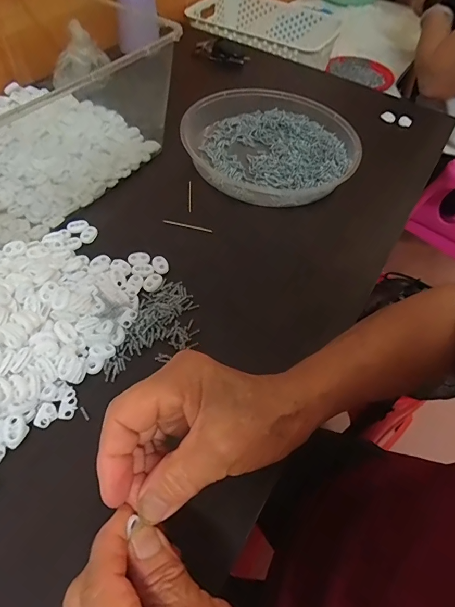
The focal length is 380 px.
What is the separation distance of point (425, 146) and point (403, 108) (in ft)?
0.238

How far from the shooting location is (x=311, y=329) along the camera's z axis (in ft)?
1.440

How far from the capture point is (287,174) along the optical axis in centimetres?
50.3

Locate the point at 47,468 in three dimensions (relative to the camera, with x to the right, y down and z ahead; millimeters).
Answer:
(-138, 126, 295)

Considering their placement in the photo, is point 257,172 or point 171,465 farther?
point 257,172

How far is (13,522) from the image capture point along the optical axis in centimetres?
27.4

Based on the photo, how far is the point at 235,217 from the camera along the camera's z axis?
450 mm

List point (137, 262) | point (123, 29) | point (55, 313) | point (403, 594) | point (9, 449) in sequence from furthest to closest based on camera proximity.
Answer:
point (123, 29)
point (137, 262)
point (55, 313)
point (9, 449)
point (403, 594)

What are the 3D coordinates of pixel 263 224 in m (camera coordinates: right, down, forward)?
(0.041, -0.090, 0.438)

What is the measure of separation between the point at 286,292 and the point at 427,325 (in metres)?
0.175

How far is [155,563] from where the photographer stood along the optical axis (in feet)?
0.606

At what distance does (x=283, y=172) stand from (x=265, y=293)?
17.5 cm

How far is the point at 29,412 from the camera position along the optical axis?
299mm

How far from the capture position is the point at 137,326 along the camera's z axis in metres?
0.350

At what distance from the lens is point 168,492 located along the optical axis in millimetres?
193

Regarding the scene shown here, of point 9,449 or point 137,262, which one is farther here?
point 137,262

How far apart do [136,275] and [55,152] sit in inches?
8.35

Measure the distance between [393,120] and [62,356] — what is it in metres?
0.605

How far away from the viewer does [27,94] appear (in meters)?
0.576

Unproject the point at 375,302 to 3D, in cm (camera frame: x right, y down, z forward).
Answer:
(30.5, -0.2, 79.2)

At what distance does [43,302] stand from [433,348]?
31.7 cm

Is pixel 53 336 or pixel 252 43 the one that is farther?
pixel 252 43

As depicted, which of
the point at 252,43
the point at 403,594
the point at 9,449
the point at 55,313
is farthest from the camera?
the point at 252,43
